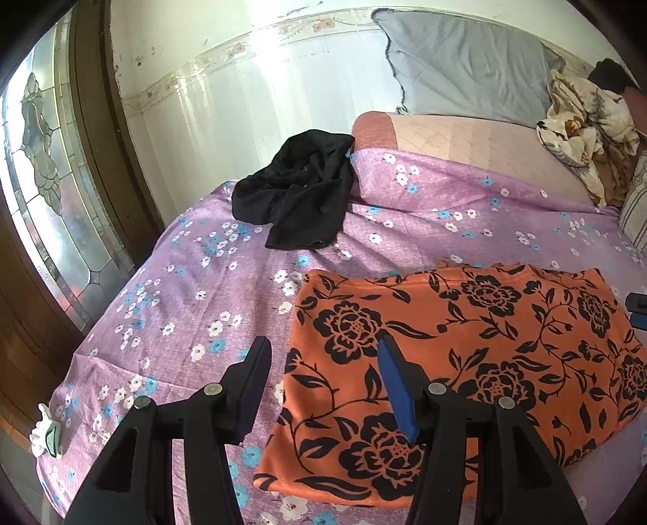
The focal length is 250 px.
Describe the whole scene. A bed with a purple floral sheet fills most of the view, with a patterned orange cloth and a crumpled black cloth lying on it. A grey pillow and a bunched-up patterned cloth are at the far end near a pale wall. A door with decorative leaded glass is on the left, and black gripper parts reach in from the bottom.
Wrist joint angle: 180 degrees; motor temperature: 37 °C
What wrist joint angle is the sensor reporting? The wrist joint angle is 180 degrees.
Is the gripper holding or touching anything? The gripper doesn't appear to be holding anything, though its fingers are over the bed and the orange cloth.
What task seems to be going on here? Tidying or folding cloth on a bed
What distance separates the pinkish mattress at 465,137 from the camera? 42.6cm
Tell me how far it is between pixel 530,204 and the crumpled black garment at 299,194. 51.5cm
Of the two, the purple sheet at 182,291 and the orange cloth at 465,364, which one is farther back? The purple sheet
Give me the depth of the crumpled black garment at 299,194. 44.1cm
